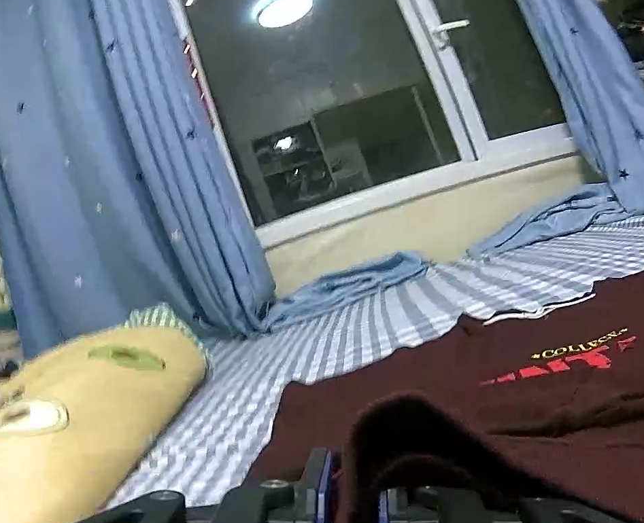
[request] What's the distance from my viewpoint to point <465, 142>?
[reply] 1.69m
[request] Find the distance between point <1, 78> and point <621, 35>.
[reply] 2.19m
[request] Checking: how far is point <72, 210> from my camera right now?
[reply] 1.57m
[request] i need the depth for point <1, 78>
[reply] 1.52m
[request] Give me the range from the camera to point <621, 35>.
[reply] 1.38m
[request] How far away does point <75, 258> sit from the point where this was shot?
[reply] 1.57m
